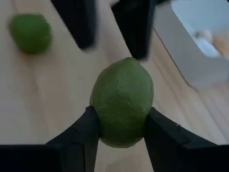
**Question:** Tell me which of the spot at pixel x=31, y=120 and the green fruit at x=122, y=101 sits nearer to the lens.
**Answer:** Closer: the green fruit at x=122, y=101

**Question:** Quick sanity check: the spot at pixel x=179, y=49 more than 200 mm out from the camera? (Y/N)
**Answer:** Y

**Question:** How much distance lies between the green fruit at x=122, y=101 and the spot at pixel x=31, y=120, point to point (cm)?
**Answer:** I get 12.6 cm.

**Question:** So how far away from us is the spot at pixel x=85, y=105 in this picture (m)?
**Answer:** 0.195 m from the camera.

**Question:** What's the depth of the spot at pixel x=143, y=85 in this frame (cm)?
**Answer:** 9.2 cm or so.

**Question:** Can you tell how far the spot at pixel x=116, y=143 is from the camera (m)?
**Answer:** Approximately 0.092 m.

